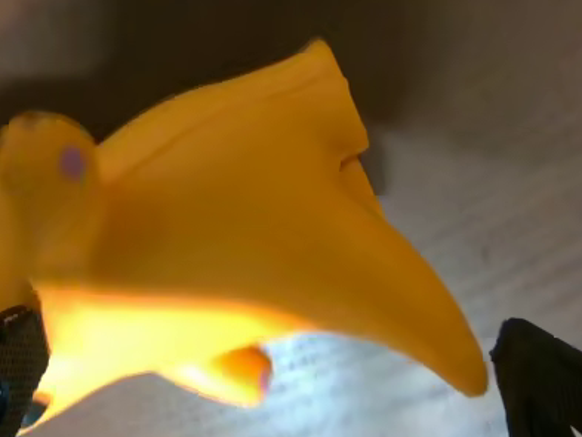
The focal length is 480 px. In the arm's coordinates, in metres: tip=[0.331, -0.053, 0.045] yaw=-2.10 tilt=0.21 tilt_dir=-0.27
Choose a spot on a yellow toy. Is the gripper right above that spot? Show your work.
Yellow toy: pixel (215, 197)
Where the gripper would land: (276, 245)
Error right in the image ≈ -0.012 m
Error up in the image ≈ 0.025 m
Image right, in the arm's axes = (cos(yaw), sin(yaw)) = (cos(-2.10), sin(-2.10)) = (-0.505, -0.863)
Image up, in the arm's axes = (-sin(yaw), cos(yaw)) = (0.863, -0.505)
Move = error right · image right + error up · image up = -0.012 · (-0.505, -0.863) + 0.025 · (0.863, -0.505) = (0.028, -0.002) m
Goal = tip + move = (0.331, -0.053) + (0.028, -0.002) = (0.359, -0.055) m
Distance to move = √(0.028² + (-0.002)²) = 0.028 m
Lined up (within 0.02 m)? 0.028 ≥ 0.02, so no
